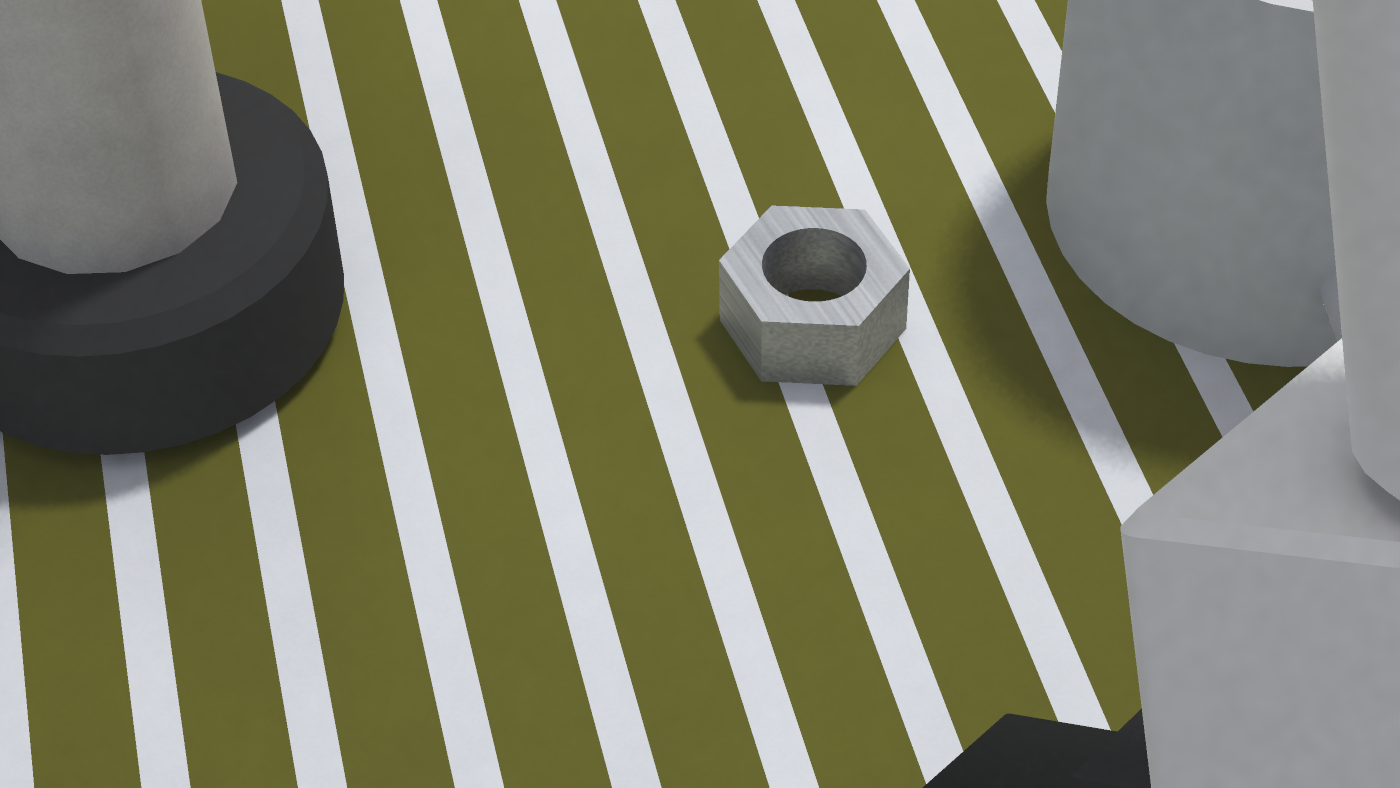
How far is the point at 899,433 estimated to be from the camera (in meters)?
0.50

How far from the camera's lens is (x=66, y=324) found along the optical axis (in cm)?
47.2

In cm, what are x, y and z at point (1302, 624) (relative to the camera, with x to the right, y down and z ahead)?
(5.1, 2.0, 22.2)

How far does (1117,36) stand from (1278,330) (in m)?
0.07

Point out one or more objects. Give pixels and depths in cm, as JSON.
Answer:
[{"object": "nut", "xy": [818, 263], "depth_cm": 51.9}]

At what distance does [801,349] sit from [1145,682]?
10.56 inches

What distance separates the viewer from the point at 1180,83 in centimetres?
46.9

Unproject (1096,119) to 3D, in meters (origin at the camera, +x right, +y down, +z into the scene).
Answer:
(0.075, -0.052, 0.495)

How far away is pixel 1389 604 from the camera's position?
0.709 ft

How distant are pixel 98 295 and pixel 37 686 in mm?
72

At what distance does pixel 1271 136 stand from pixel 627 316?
132 mm

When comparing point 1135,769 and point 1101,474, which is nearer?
point 1135,769

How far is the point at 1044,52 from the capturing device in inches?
22.55

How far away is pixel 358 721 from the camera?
0.45 meters

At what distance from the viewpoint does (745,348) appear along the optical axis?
509 millimetres

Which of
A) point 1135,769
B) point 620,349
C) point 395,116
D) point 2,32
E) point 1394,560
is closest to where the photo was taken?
point 1394,560

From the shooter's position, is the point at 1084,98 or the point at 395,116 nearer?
the point at 1084,98

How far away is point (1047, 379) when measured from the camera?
0.51 metres
